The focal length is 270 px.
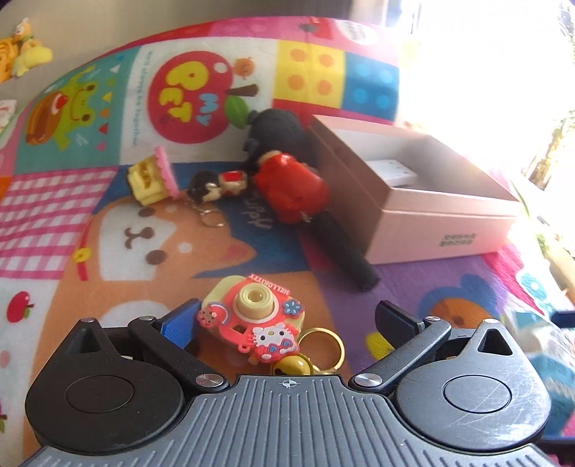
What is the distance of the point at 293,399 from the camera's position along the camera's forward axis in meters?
0.055

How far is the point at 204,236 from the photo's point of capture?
213mm

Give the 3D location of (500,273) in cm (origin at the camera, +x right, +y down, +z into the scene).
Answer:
(23.0, 3.9, 22.2)

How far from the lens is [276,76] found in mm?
314

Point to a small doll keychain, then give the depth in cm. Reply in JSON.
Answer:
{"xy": [215, 187], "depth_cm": 23.4}

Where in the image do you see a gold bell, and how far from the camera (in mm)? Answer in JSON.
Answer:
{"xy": [291, 364], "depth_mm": 111}

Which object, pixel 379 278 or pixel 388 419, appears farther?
pixel 379 278

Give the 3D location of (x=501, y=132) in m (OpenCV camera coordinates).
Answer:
(0.501, -0.247, 0.446)

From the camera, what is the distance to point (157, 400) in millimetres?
49

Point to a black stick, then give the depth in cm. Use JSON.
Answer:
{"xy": [344, 251], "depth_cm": 19.7}

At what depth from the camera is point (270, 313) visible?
12.6cm

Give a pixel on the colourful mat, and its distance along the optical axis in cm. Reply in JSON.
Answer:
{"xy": [72, 234], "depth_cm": 18.9}

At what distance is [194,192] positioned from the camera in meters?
0.226

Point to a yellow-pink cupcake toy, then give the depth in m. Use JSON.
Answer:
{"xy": [153, 177], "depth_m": 0.215}

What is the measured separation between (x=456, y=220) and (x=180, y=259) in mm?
227

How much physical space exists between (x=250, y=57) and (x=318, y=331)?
33.8 cm

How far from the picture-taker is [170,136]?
0.306 m

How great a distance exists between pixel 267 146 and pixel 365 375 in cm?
25.4

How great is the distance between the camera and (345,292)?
185 millimetres

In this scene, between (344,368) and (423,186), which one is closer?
(344,368)

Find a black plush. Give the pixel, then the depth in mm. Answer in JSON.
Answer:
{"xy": [280, 134], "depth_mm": 276}

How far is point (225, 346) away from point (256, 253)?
8.2 cm

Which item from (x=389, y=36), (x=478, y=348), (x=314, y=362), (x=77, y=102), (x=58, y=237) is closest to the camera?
(x=478, y=348)
